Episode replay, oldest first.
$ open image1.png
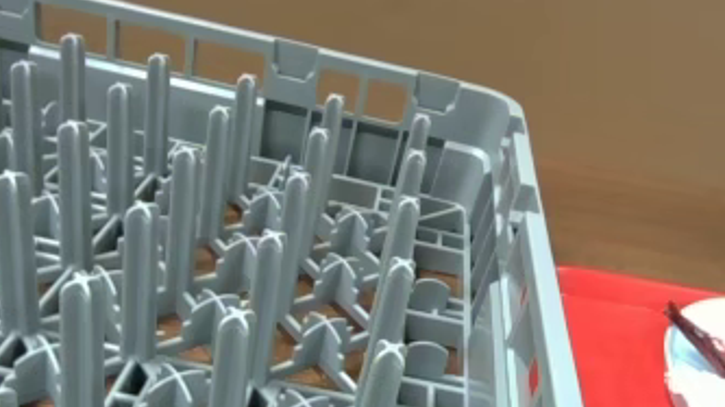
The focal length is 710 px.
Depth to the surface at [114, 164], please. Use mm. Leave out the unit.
406

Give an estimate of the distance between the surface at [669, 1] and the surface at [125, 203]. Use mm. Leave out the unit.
451

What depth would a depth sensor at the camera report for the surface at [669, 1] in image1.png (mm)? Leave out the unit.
568

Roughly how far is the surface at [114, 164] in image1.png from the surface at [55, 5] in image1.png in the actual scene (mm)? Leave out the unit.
120

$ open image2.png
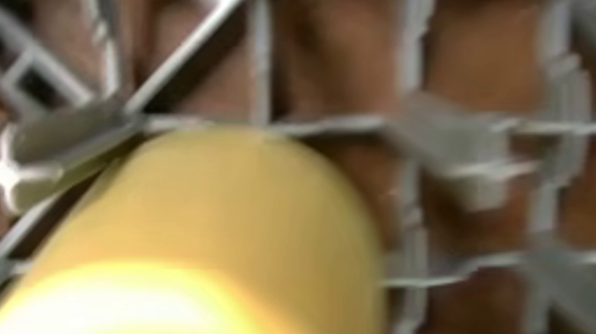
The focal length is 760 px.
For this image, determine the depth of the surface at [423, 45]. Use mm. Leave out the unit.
202

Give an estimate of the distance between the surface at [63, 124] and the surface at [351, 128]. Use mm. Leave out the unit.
73

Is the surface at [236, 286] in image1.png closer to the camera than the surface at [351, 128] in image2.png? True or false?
false

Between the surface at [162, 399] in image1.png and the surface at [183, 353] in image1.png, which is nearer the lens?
surface at [162, 399] in image1.png

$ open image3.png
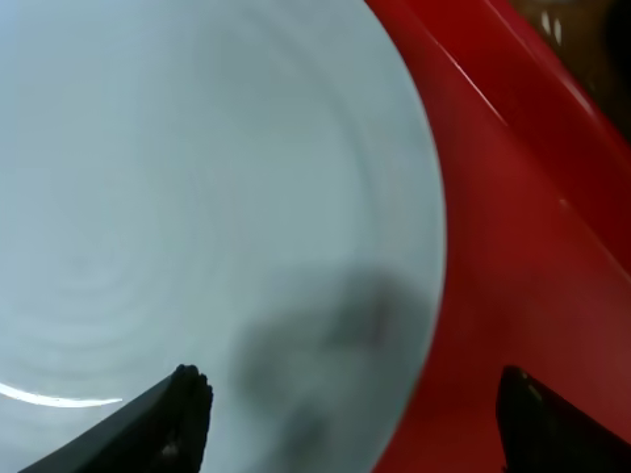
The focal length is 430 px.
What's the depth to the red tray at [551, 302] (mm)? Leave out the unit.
114

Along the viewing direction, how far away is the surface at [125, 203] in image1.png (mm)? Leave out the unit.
406

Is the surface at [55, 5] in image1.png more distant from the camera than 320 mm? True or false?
true

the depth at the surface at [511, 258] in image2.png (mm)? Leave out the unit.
201

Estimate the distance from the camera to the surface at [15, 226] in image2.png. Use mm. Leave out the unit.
199

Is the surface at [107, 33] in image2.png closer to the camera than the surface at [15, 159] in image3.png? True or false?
false

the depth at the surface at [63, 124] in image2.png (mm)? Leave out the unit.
157

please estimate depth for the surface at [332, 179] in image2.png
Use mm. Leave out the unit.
189

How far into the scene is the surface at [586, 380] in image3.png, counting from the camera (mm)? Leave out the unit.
111

